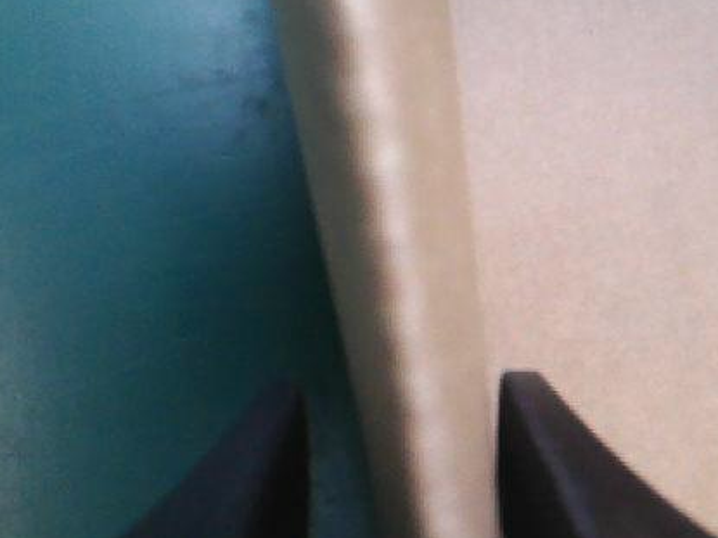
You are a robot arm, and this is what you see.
Determine the distance from the surface at (x=585, y=213) to the surface at (x=175, y=343). Round it. Write numbers in words.

nine centimetres

Could you estimate how far the surface at (x=585, y=213) is from the camera? Round it. Write numbers in words.

seventeen centimetres

Tell me the distance between the surface at (x=147, y=431) and the surface at (x=528, y=262). Round it. Write numbers in words.

eight centimetres

Could you estimate how much farther the surface at (x=559, y=78) is from the camera than the surface at (x=604, y=476)? Round it. Write numbers in words.

eight centimetres

Judging from the image, how far is the surface at (x=559, y=78) from the surface at (x=604, y=476)? Round it. Write numbers in words.

ten centimetres

